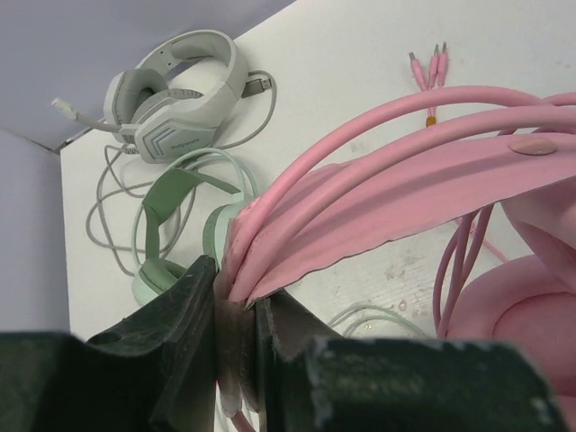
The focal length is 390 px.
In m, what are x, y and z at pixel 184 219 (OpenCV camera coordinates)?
(-0.143, 0.004, 0.525)

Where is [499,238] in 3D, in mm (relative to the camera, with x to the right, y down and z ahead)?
(195, 22, 380)

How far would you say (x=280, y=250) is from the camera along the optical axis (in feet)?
0.340

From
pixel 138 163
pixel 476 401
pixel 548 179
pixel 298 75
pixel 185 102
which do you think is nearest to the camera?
pixel 476 401

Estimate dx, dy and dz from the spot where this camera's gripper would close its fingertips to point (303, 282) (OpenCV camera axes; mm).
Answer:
(37, 55, 291)

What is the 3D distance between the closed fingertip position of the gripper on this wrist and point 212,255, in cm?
23.8

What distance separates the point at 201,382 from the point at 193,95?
458mm

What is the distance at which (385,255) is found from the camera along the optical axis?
41.5 cm

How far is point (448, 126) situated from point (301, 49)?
1.552 ft

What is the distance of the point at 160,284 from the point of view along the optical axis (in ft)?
1.289

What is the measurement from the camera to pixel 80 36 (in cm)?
52.0

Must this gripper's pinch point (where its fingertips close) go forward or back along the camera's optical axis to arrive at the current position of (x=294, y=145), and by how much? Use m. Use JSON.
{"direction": "forward", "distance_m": 0.345}

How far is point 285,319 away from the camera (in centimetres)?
8.7

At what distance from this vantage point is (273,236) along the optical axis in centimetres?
10.3

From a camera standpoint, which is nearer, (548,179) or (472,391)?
(472,391)

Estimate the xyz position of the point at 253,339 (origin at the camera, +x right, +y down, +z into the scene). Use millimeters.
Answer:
(-10, 33, 104)

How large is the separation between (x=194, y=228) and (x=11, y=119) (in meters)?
0.392

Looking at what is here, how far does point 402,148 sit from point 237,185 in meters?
0.418

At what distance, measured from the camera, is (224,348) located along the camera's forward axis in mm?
109

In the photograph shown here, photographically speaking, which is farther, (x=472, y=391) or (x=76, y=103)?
(x=76, y=103)

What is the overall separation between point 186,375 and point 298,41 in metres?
0.540

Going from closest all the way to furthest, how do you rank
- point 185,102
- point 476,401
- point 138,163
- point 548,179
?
point 476,401 → point 548,179 → point 185,102 → point 138,163

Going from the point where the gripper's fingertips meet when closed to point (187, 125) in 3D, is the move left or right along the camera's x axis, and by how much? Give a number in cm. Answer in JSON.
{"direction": "left", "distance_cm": 10.7}

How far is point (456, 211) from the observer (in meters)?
0.104

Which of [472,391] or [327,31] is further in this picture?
[327,31]

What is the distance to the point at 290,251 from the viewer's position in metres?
0.104

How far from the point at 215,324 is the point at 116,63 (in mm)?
594
